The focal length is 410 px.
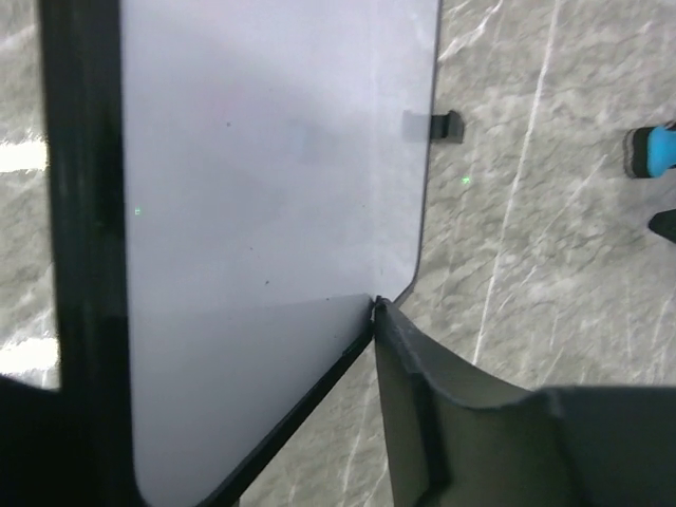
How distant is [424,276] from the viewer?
10.48 inches

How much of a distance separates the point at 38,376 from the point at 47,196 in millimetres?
83

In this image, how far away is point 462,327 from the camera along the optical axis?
28.6cm

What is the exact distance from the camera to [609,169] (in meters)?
0.321

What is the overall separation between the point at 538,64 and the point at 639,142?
11.1 cm

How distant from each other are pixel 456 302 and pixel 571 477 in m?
0.258

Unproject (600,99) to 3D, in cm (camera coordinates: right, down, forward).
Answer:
(19.7, -11.7, 30.5)

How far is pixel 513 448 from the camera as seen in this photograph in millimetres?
41

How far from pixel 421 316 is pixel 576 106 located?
0.191 meters

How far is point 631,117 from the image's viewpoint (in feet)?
1.056

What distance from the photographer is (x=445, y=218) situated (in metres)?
0.265

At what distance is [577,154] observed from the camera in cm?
30.4

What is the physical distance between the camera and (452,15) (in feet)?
0.802

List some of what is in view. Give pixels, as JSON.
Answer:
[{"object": "board", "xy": [264, 180]}]

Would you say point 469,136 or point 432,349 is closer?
point 432,349

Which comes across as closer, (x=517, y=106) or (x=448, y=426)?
(x=448, y=426)

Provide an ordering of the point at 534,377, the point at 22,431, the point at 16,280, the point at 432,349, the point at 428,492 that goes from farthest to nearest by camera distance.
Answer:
the point at 534,377 → the point at 16,280 → the point at 432,349 → the point at 428,492 → the point at 22,431

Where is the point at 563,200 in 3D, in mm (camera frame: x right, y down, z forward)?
(169, -42, 306)
